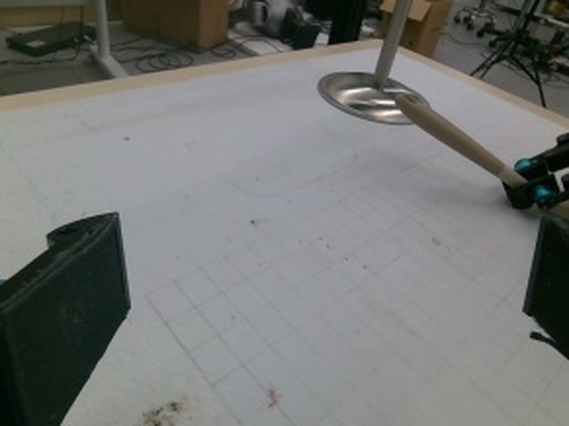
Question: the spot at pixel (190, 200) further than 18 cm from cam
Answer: yes

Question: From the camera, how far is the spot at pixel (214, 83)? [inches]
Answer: roughly 20.2 in

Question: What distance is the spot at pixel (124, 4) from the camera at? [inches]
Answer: roughly 88.9 in

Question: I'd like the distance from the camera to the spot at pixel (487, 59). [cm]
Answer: roughly 287.7 cm

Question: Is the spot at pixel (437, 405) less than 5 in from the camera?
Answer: no

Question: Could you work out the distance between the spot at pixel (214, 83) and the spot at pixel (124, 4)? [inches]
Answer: roughly 84.2 in

